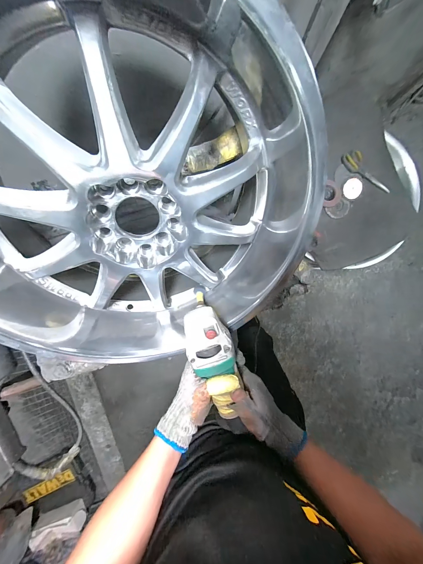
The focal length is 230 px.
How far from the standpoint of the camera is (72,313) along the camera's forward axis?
0.422m

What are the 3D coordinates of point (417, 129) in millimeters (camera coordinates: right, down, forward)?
(999, -741, 1112)

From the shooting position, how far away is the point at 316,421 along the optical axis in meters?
1.191

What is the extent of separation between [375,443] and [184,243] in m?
1.522

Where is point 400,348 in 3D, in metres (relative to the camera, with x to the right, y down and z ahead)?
(0.967, 0.340, 1.172)

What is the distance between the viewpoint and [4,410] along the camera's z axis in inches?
18.07

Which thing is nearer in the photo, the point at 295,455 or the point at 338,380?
the point at 295,455

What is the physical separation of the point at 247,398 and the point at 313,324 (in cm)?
94.8

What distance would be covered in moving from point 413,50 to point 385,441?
1.667 metres

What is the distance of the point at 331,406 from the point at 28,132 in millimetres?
1493

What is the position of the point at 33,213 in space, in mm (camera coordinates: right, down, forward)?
(-214, -82, 274)

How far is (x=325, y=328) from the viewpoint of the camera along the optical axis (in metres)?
1.180

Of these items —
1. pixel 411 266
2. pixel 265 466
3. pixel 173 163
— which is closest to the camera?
pixel 173 163

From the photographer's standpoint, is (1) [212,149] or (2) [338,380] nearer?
(1) [212,149]

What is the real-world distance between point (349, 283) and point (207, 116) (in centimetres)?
101.3

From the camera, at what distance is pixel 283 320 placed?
1.186m

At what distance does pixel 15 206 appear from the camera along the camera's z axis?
267mm

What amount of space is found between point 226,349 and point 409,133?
4.901ft

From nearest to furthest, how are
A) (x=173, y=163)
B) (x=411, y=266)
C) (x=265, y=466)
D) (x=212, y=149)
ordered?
(x=173, y=163) → (x=265, y=466) → (x=212, y=149) → (x=411, y=266)

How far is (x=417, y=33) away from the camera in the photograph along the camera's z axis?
2.249ft

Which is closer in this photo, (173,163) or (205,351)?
(173,163)

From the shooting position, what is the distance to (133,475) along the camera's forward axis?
1.081ft

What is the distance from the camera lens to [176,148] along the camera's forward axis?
0.271m
